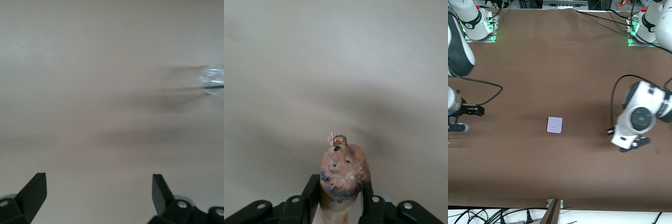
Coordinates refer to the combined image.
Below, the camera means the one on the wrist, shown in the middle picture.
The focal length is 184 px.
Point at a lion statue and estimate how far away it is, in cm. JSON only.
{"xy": [343, 165], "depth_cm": 11.9}
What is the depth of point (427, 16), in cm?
23.8
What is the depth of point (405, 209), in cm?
10.5
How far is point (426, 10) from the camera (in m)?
0.237
